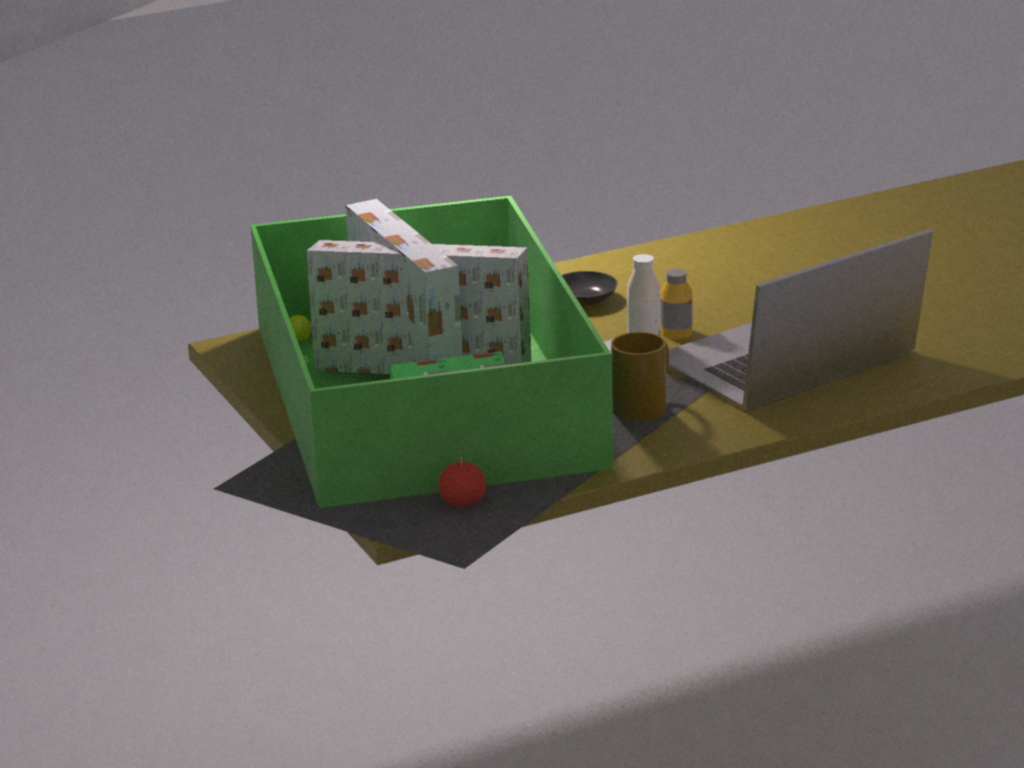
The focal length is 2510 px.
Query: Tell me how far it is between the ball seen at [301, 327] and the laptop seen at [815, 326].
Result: approximately 78 centimetres
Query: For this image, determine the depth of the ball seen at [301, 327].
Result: approximately 375 centimetres
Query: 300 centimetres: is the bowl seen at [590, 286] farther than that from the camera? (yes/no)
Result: yes
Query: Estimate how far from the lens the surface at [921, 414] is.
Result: approximately 353 centimetres
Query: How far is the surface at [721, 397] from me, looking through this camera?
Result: approximately 355 centimetres
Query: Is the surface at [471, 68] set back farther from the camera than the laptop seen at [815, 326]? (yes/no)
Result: yes
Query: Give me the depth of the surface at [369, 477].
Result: approximately 330 centimetres
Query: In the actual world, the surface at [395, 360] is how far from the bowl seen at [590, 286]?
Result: approximately 43 centimetres
